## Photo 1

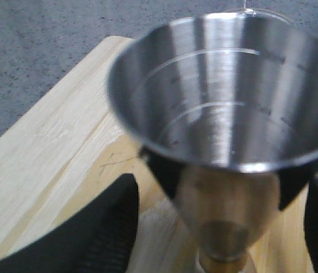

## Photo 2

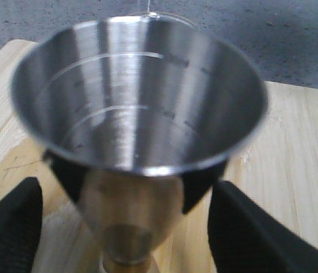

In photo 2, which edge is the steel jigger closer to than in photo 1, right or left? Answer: left
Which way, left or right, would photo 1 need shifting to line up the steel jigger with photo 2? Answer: left
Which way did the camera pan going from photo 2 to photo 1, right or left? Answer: left
